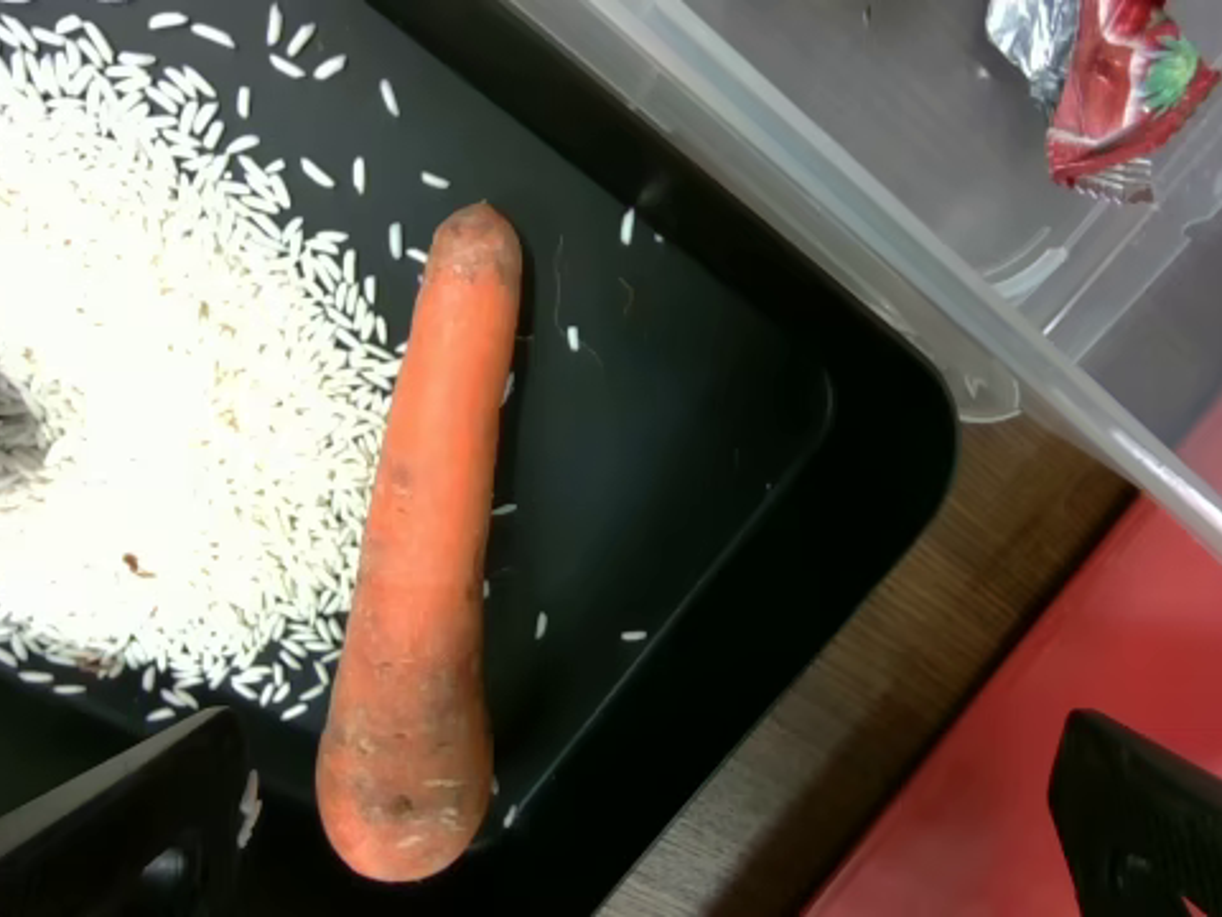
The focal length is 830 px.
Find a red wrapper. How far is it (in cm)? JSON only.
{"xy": [1141, 80], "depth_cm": 15.7}
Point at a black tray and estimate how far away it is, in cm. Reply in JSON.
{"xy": [734, 441], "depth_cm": 19.7}
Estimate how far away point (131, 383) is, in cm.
16.6
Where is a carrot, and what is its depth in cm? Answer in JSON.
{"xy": [406, 752], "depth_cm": 17.0}
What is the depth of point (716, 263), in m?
0.179
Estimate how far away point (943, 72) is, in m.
0.177
